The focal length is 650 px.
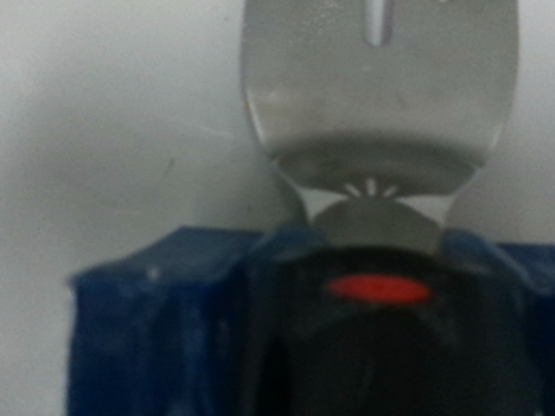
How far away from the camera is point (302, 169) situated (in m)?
0.094

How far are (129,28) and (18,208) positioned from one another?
0.112ft

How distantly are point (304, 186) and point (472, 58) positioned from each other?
0.103 ft

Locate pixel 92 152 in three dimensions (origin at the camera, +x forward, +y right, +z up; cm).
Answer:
(10.4, -2.9, 0.9)

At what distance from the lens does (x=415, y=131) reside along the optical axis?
95 millimetres

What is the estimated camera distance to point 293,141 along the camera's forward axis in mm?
95

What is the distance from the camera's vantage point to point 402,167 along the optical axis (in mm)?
94

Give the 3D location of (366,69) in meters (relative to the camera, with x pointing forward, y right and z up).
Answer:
(0.097, 0.013, 0.021)

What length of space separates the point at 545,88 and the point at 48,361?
0.282 ft

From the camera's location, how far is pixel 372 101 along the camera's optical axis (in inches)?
3.77

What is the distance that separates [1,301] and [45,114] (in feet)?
0.099

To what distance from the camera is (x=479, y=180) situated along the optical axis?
0.328ft

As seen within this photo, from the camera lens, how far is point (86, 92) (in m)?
0.106

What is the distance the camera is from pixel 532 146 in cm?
10.0

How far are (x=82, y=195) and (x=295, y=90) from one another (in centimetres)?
3.7

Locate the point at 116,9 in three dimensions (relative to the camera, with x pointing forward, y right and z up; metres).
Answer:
(0.109, -0.027, 0.033)

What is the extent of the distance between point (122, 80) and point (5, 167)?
2.3 centimetres

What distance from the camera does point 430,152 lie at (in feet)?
0.310
